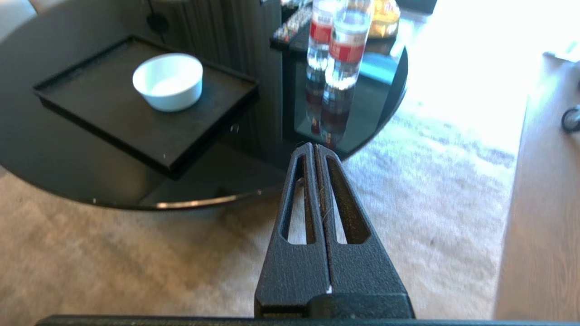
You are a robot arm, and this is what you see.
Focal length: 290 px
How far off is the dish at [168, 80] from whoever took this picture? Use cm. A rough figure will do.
57 centimeters
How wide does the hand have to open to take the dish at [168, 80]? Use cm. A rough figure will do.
12 centimeters
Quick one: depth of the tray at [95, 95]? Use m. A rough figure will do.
0.54 meters
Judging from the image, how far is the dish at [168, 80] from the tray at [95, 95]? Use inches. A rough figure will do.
5 inches
